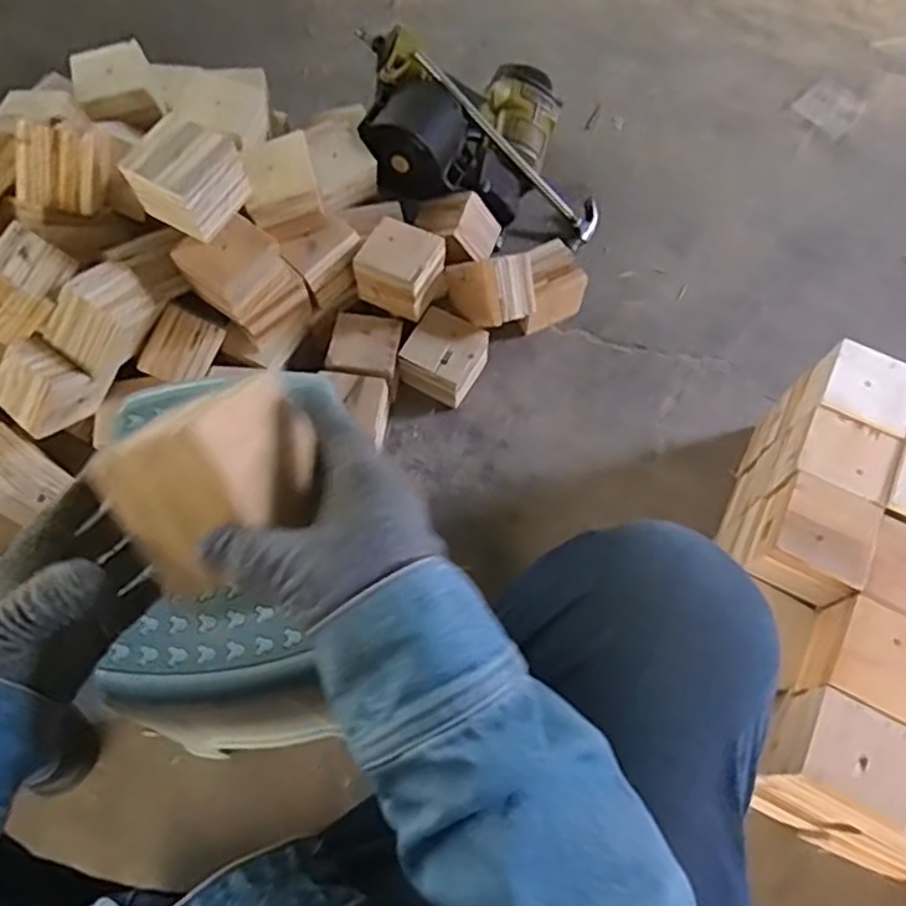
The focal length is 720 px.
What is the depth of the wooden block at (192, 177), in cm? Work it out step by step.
Endpoints: (144, 135), (233, 216)
Real size ≈ 14.1 cm
Size in the image = √((233 − 144)² + (216 − 135)²) = 120 px
Depth = focal length × real size ÷ size in the image = 720 × 14.1 ÷ 120 = 84.6 cm
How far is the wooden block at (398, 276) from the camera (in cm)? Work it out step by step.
Endpoints: (413, 226), (381, 309)
Real size ≈ 12.2 cm
Size in the image = √((413 − 381)² + (309 − 226)²) = 89 px
Depth = focal length × real size ÷ size in the image = 720 × 12.2 ÷ 89 = 98.7 cm
